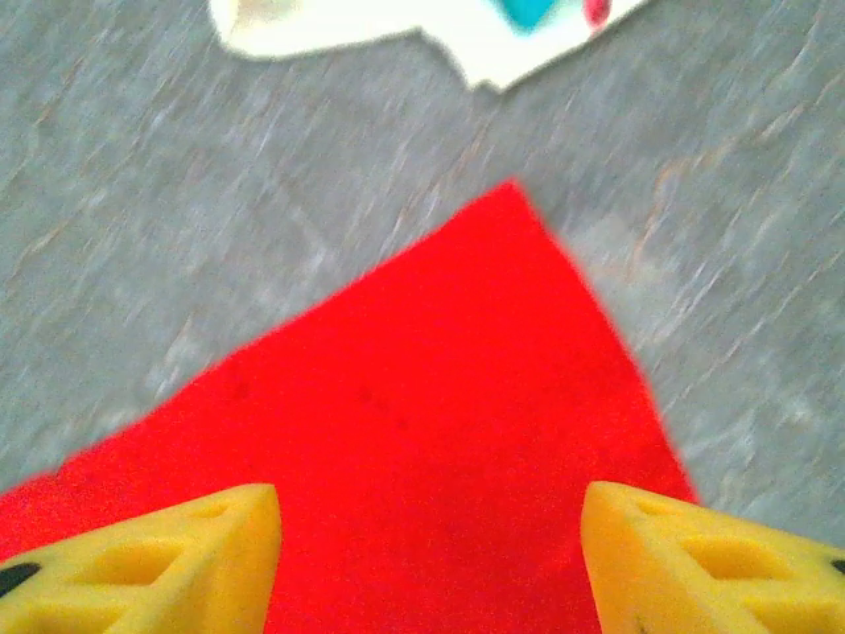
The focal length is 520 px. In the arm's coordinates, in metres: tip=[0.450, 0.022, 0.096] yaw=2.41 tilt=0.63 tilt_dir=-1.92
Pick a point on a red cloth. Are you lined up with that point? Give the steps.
Red cloth: pixel (429, 419)
Where the gripper would land if lowered vertically: (490, 451)
Gap right in the picture ≈ -0.021 m
Gap up in the picture ≈ 0.010 m
Picture right, in the arm's axes = (cos(yaw), sin(yaw)) = (cos(2.41), sin(2.41)) = (-0.744, 0.668)
Picture up, in the arm's axes = (-sin(yaw), cos(yaw)) = (-0.668, -0.744)
Move = gap right · picture right + gap up · picture up = -0.021 · (-0.744, 0.668) + 0.010 · (-0.668, -0.744) = (0.009, -0.021) m
Target = tip + move = (0.450, 0.022) + (0.009, -0.021) = (0.459, 0.001) m
Length of the move = √(0.009² + (-0.021)²) = 0.023 m
Lined up (within 0.02 m)? 0.023 ≥ 0.02, so no
